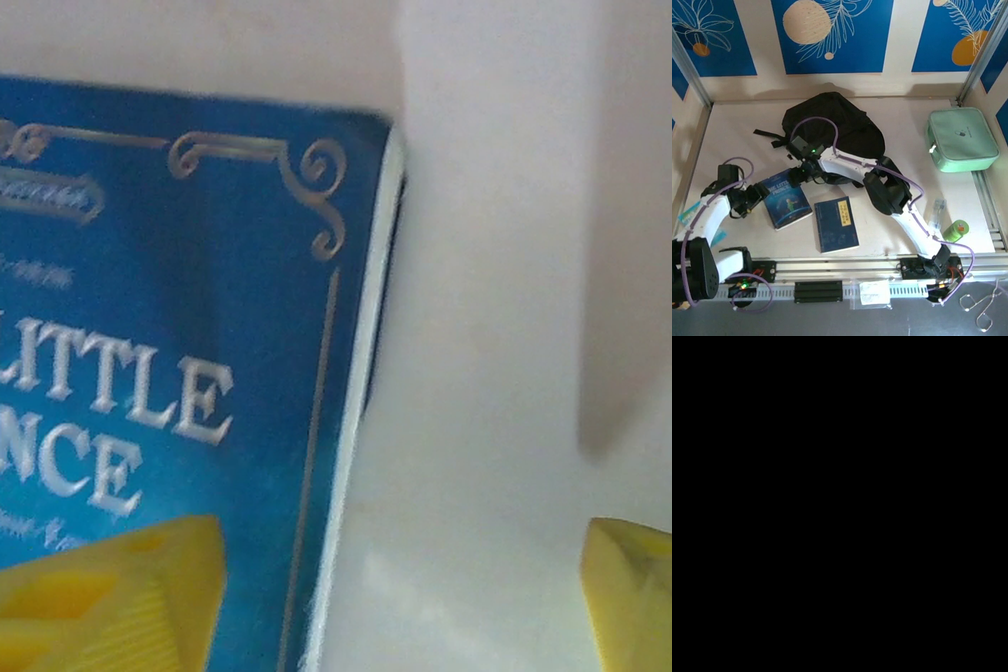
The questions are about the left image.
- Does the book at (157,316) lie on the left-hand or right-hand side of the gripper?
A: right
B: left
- B
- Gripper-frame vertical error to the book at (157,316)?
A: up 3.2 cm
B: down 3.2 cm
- A
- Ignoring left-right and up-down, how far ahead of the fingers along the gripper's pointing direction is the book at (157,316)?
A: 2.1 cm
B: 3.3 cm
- A
